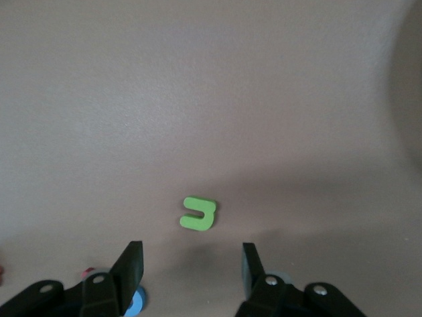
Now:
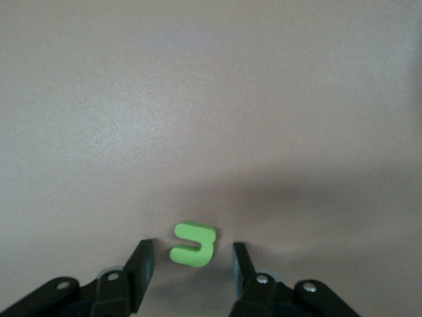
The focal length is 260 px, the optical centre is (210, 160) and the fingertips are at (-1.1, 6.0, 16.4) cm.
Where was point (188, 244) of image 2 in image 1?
[194, 214]
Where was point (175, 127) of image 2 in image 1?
[183, 121]
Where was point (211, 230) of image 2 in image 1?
[212, 202]
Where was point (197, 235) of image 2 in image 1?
[201, 206]
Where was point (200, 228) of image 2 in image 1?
[204, 201]
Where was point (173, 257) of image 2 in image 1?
[182, 223]
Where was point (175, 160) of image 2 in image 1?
[184, 147]
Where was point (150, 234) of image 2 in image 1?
[163, 207]
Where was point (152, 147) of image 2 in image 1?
[165, 137]
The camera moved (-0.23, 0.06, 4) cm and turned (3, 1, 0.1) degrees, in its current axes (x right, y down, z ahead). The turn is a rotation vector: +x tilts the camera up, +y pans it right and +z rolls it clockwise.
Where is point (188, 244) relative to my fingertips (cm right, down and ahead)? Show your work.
Match in image 1: (194, 214)
Lens distortion: small
Corrected for the turn = (194, 214) rotated by (-3, -1, -0.1) degrees = (189, 228)
Shift in y = 228 − 244 = -16 px
Pixels from centre = 228 − 160 = 68 px
Depth = (focal length × move down − pixels from centre × move ahead) ÷ shift = (260 × 0.06 − 68 × 4) ÷ (-16) = (15.6 − 272) ÷ (-16) = -256.4 ÷ (-16) = 16.0 cm
Right of the camera = (x − centre x) × depth ÷ focal length = (188 − 210) × 16.0 ÷ 260 = -1.4 cm
Down from the camera = (y − centre y) × depth ÷ focal length = (244 − 160) × 16.0 ÷ 260 = 5.2 cm
Offset = (right, down, depth) − fingertips = (-1.4, 5.2, 16.0) − (-1.1, 6.0, 16.4) = (-0.3, -0.8, -0.4) cm
Between the fingers? yes
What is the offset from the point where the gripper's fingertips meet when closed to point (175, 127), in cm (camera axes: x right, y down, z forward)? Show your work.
Match in image 1: (183, 121)
Lens distortion: small
Corrected for the turn = (183, 121) rotated by (-3, -1, -0.1) degrees = (179, 135)
Shift in y = 135 − 127 = 8 px, too small to triangulate
Depth by eye ≈ 15.7 cm
Right of the camera = (x − centre x) × depth ÷ focal length = (175 − 210) × 15.7 ÷ 260 = -2.1 cm
Down from the camera = (y − centre y) × depth ÷ focal length = (127 − 160) × 15.7 ÷ 260 = -2.0 cm
Offset = (right, down, depth) − fingertips = (-2.1, -2.0, 15.7) − (-1.1, 6.0, 16.4) = (-1.0, -8.0, -0.7) cm
Between the fingers? no
